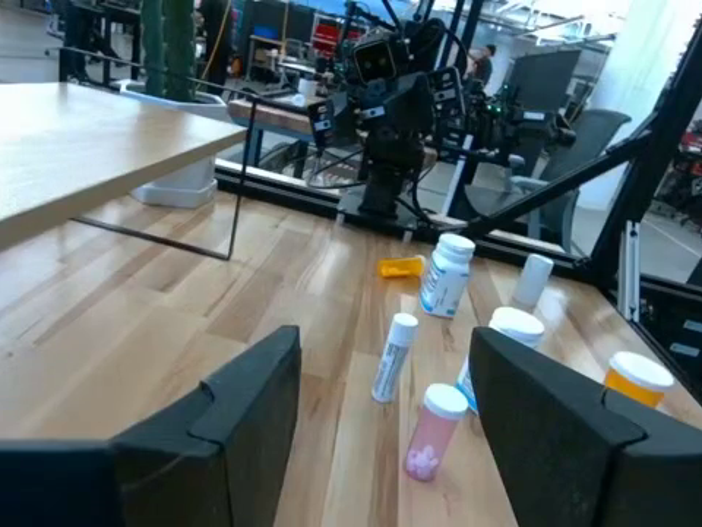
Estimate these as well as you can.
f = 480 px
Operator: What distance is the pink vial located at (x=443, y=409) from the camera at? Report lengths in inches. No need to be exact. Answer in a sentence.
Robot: Seen from the camera, the pink vial located at (x=443, y=409) lies at a depth of 11 in.
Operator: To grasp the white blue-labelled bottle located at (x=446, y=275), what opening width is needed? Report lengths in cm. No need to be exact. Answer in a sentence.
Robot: The white blue-labelled bottle located at (x=446, y=275) is roughly 4 cm across.
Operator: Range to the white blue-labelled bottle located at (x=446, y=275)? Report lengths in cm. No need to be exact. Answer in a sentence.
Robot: From the lens, the white blue-labelled bottle located at (x=446, y=275) is about 51 cm away.
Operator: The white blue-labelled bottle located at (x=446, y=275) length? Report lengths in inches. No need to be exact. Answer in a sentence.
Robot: The estimate for the length of the white blue-labelled bottle located at (x=446, y=275) is 4 in.
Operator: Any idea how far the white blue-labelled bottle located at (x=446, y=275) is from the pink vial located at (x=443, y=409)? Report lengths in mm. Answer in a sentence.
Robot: The Euclidean distance from the white blue-labelled bottle located at (x=446, y=275) to the pink vial located at (x=443, y=409) measures 243 mm.
